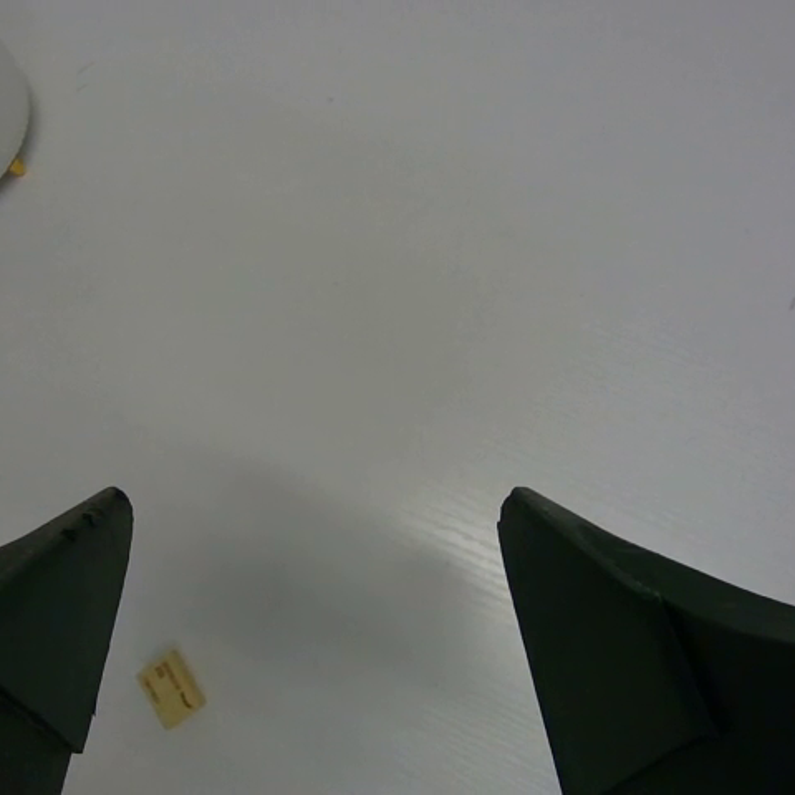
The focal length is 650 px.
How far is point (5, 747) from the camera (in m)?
0.09
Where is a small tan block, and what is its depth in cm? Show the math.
Pixel: (169, 686)
Edge pixels: (156, 661), (188, 717)
Span in pixels = sqrt((188 - 156)^2 + (717 - 661)^2) = 64 px
Actual span: about 3.2 cm
Distance from the camera = focal length * actual span / span in pixels = 650 * 3.2 / 64 = 32.5 cm
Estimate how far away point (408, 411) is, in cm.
35.7
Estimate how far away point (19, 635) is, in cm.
9.3
